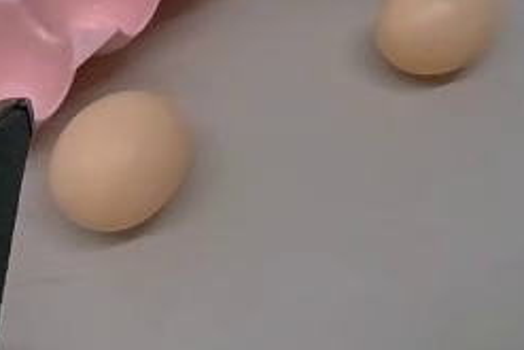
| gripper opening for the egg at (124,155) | 4.5cm. |
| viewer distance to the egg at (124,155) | 23.6cm. |
